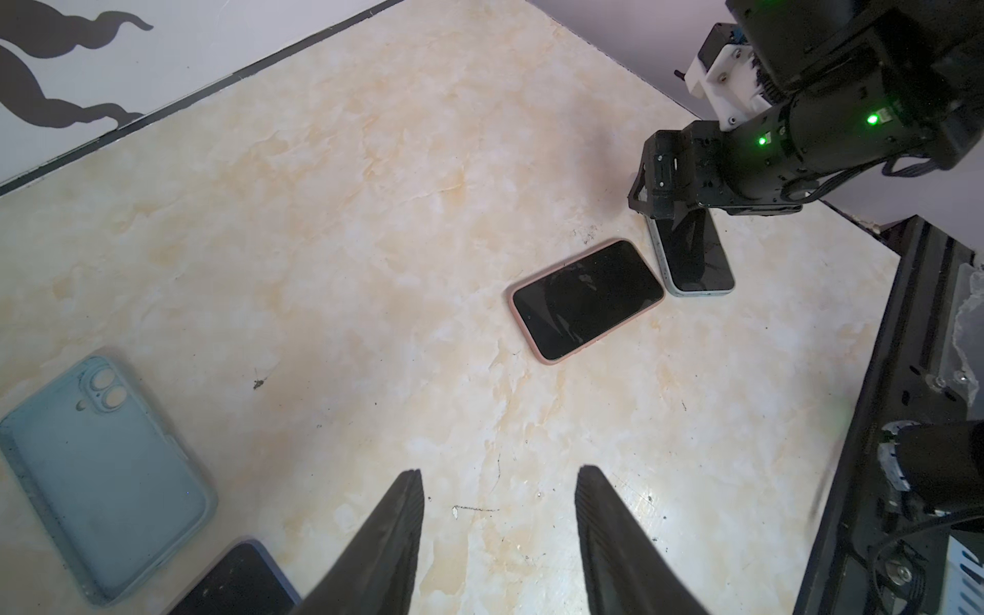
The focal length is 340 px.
Would you say the light blue phone case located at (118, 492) is less than 0.7 m from the gripper's fingertips?
(1) Yes
(2) No
Answer: 1
